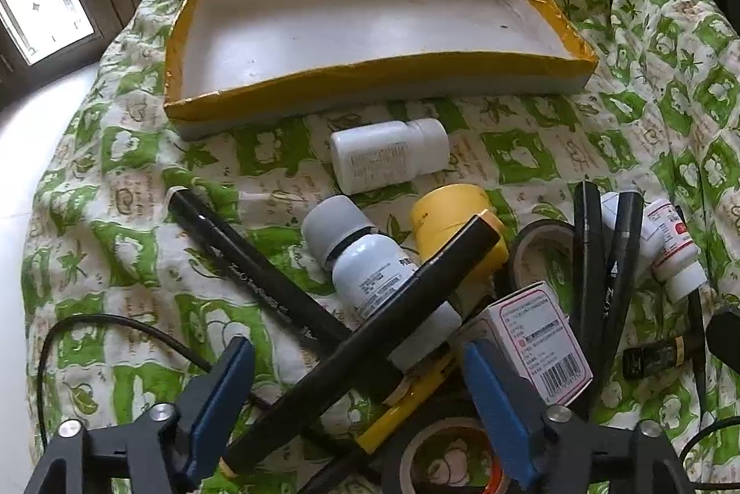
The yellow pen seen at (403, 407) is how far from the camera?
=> 0.131 m.
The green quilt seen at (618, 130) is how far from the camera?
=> 0.206 m.
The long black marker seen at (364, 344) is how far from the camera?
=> 0.117 m.
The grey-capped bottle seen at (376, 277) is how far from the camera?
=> 0.135 m.
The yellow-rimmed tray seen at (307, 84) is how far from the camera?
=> 0.167 m.
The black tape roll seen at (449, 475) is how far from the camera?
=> 0.127 m.
